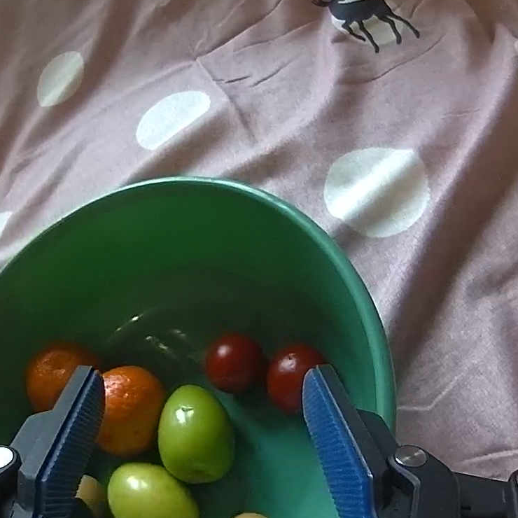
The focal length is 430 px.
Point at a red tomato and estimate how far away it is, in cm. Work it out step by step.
Pixel: (294, 362)
Edge pixels: (275, 404), (307, 345)
Span in the image = √((307 − 275)² + (404 − 345)²) = 67 px
Real span ≈ 2.9 cm
Depth = focal length × real span ÷ span in the image = 430 × 2.9 ÷ 67 = 18.6 cm
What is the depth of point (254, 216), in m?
0.17
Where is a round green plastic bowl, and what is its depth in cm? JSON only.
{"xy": [158, 267], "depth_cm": 22.1}
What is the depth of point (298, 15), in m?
0.34
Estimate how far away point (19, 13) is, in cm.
43.1
